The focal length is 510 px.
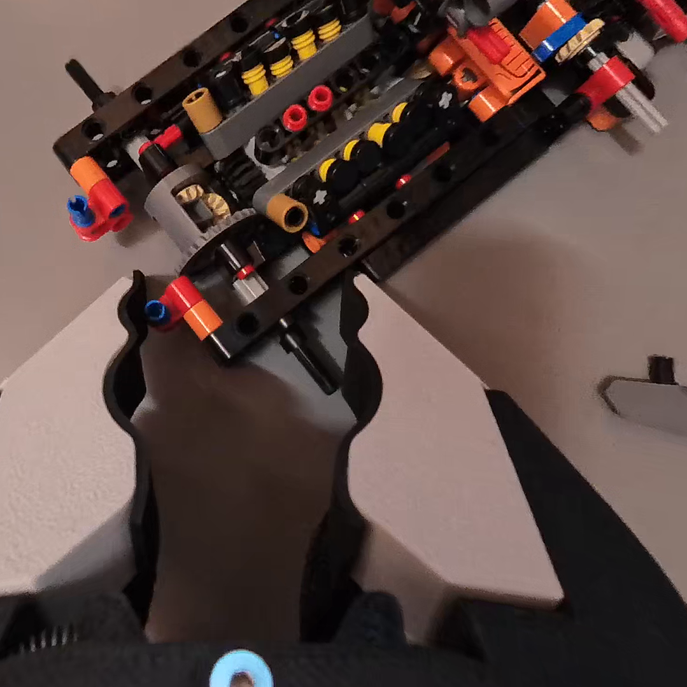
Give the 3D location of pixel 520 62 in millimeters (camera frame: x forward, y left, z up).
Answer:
(146, -45, 74)

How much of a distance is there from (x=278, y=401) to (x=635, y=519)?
0.336 ft

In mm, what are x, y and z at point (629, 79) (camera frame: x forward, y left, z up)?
(152, -73, 70)

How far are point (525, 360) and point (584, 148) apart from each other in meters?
0.071

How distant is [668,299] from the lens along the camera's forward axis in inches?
6.79

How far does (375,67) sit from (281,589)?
0.466ft

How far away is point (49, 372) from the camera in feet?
0.285

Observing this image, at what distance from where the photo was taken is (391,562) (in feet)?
0.227

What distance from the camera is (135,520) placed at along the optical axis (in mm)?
67

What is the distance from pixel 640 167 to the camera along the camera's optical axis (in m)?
0.178

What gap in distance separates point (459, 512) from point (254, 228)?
0.086 metres

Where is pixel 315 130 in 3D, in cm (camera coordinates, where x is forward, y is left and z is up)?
(13.5, 0.8, 5.6)

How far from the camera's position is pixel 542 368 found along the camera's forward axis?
16.3 centimetres

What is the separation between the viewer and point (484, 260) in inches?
6.50

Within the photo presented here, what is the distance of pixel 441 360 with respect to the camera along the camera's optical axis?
10.4cm

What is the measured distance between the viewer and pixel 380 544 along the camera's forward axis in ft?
0.229
